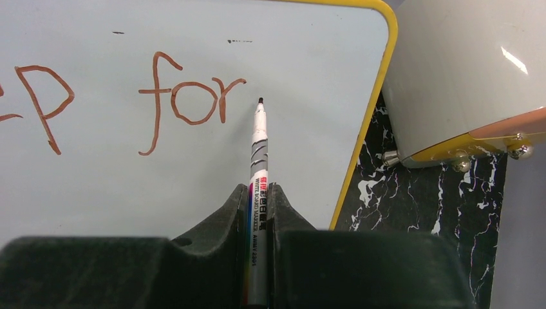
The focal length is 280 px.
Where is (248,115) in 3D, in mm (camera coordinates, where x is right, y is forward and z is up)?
(-18, 202, 30)

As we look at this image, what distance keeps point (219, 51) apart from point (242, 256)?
0.417 ft

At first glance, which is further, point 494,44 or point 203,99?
point 494,44

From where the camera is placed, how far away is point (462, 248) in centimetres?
42.0

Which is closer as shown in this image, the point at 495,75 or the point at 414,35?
the point at 495,75

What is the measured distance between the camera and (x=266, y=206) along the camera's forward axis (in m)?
0.127

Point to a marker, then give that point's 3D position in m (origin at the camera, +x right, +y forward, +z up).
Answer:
(258, 148), at (-0.008, 0.157, 0.005)

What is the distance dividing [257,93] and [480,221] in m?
0.445

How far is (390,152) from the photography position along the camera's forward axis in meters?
0.408

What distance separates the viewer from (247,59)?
178 mm

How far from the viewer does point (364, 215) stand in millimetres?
397

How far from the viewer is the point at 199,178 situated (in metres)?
0.231

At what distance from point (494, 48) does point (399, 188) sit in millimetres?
232

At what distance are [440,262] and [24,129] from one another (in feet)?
0.797

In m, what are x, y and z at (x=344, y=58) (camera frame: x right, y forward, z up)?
(0.048, 0.187, 0.066)

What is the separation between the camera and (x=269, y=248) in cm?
10.2

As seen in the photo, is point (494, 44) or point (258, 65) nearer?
point (258, 65)

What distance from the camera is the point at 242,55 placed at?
17.6cm
